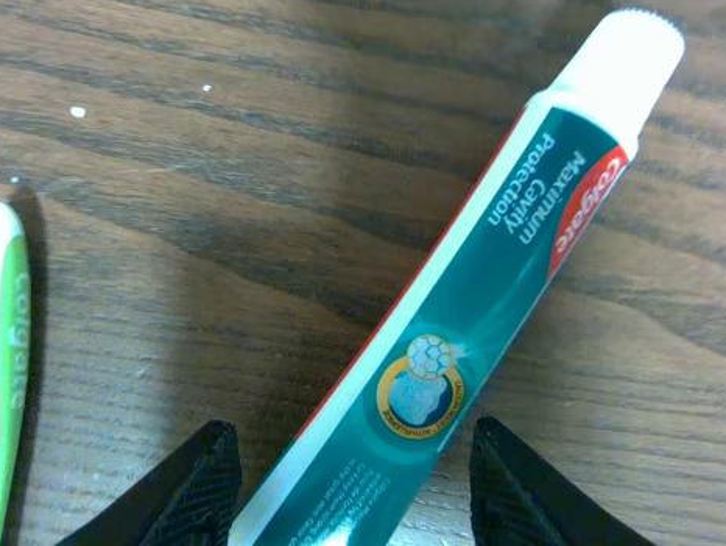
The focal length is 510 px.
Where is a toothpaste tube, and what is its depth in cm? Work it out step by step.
Pixel: (332, 498)
Opposite edges: (424, 265), (517, 330)
Apparent size = sqrt((517 - 424)^2 + (330 - 265)^2) = 113 px
True size ≈ 1.9 cm
Distance from the camera = focal length * true size / apparent size = 510 * 1.9 / 113 = 8.6 cm
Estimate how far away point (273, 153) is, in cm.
10.6
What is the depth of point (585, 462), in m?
0.107
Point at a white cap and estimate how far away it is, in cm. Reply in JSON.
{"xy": [623, 63], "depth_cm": 9.2}
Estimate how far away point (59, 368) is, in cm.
10.4
